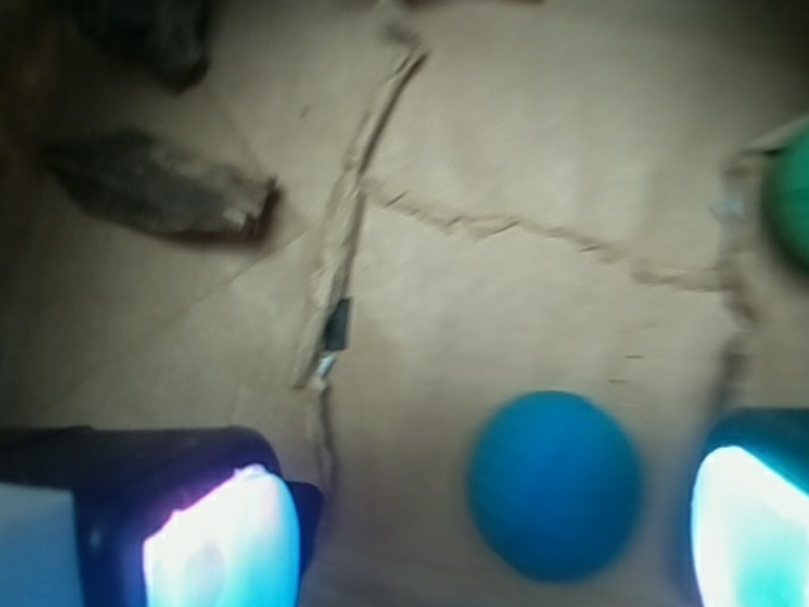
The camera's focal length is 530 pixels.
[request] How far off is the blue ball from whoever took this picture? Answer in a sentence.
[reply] Along the camera's viewing axis, the blue ball is 108 millimeters out.
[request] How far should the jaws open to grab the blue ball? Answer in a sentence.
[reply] The physical width of the blue ball comes out to 39 millimeters.
